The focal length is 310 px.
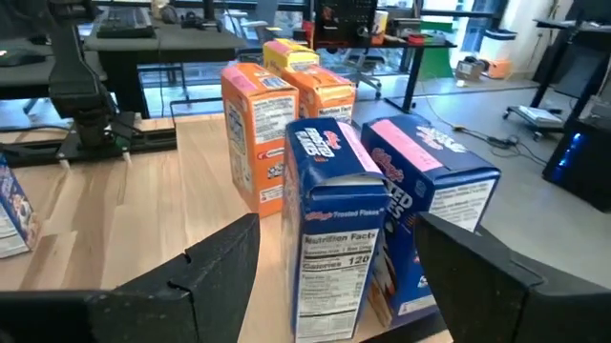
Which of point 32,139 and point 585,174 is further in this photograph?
point 585,174

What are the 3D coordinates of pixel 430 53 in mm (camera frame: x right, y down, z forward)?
(1552, -1543, 4028)

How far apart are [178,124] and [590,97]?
2.951 metres

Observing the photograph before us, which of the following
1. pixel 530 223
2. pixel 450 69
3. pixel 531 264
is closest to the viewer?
pixel 531 264

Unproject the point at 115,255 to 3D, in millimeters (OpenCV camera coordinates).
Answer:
(-272, 117, 426)

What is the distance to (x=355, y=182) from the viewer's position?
0.133 m

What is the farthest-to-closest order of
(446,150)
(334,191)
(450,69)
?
(450,69) > (446,150) > (334,191)

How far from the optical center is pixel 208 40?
40.73 inches

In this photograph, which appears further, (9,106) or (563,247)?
(9,106)

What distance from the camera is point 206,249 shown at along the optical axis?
0.251 ft

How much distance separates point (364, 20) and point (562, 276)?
249.9 cm

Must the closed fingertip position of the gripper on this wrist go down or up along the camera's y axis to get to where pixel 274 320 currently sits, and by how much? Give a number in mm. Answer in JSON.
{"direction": "down", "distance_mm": 82}

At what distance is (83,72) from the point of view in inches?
21.50

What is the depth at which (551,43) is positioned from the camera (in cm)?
429.9

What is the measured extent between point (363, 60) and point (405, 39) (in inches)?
36.78

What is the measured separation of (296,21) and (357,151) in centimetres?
374.0

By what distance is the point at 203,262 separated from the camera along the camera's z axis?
0.069 metres

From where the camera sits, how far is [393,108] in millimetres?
3431

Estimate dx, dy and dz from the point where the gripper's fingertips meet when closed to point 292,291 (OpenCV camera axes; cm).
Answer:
(-2.0, 4.5, 5.5)

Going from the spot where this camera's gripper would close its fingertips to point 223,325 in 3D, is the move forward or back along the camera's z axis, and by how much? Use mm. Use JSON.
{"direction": "back", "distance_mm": 34}

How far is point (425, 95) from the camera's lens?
3.819m

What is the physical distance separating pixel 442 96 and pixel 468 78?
1.105 meters

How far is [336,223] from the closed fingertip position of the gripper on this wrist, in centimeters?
2.6

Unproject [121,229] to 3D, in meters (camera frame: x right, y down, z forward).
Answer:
(-0.290, 0.088, 0.471)

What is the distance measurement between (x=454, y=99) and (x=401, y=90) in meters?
0.647

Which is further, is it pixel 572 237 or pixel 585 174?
pixel 585 174

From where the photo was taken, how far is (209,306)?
0.067m
